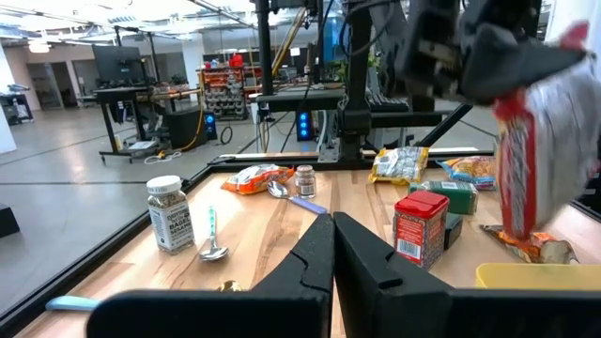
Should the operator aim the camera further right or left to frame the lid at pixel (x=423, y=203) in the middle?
right
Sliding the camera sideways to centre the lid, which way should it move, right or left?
right
